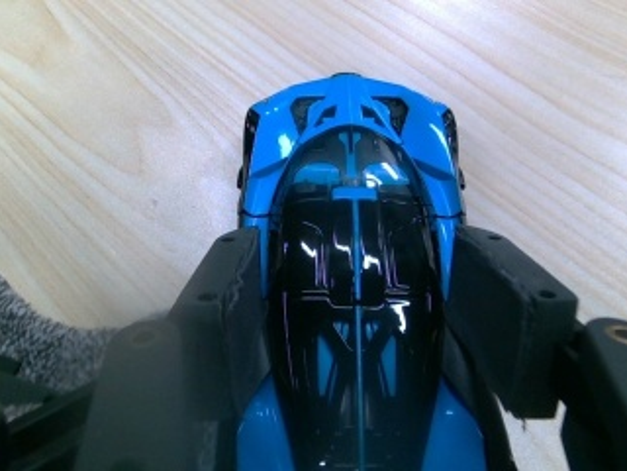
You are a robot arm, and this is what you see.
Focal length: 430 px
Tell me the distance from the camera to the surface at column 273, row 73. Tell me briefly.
The surface at column 273, row 73 sits about 17.7 cm away.
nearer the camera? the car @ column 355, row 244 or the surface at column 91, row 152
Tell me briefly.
It looks like the car @ column 355, row 244 is nearer.
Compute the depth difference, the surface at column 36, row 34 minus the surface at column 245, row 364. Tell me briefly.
11.4 cm farther.
